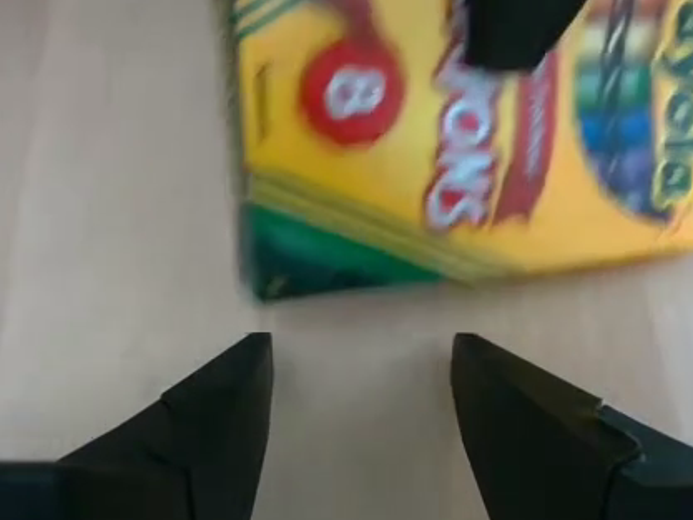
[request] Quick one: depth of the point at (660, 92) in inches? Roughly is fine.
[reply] About 4 in
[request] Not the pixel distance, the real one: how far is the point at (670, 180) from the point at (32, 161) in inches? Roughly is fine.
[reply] About 6 in
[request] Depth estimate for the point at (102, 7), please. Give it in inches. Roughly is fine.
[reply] About 6 in
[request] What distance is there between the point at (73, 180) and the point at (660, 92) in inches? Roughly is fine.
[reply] About 5 in
